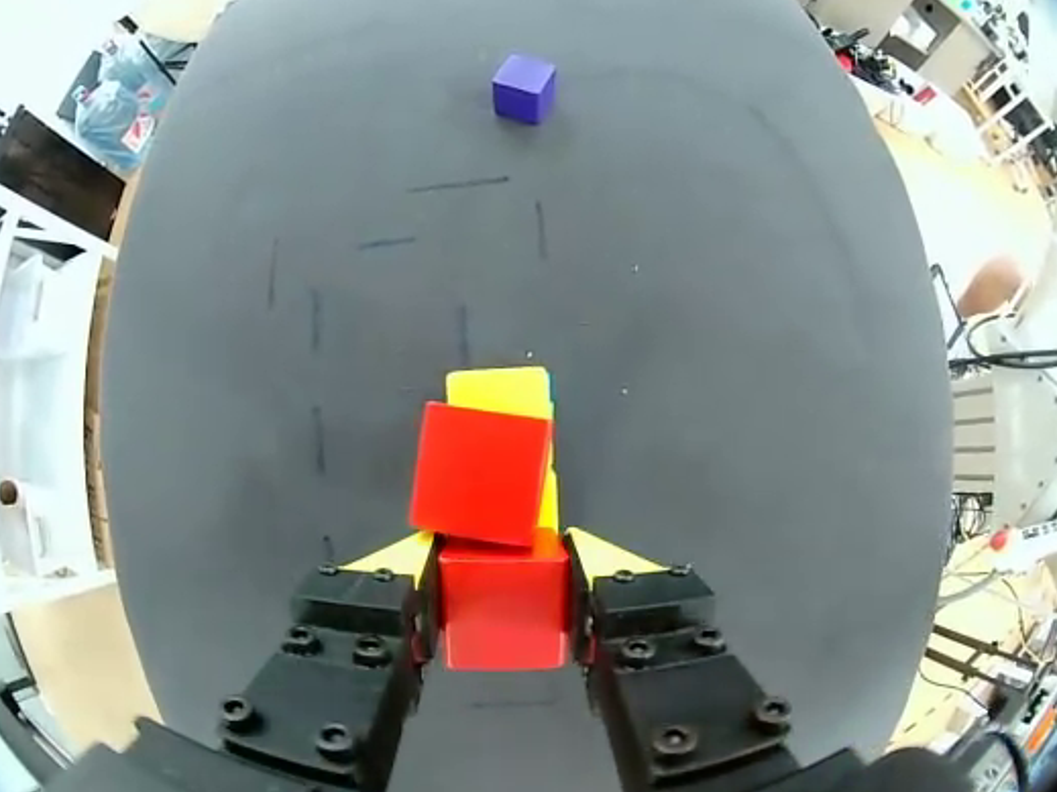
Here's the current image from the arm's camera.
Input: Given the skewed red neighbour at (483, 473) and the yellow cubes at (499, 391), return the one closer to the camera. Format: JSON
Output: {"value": "skewed red neighbour"}
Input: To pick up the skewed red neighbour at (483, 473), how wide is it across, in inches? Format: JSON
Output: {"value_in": 1.2}
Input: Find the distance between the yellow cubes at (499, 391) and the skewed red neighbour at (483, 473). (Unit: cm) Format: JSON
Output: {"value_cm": 3.9}
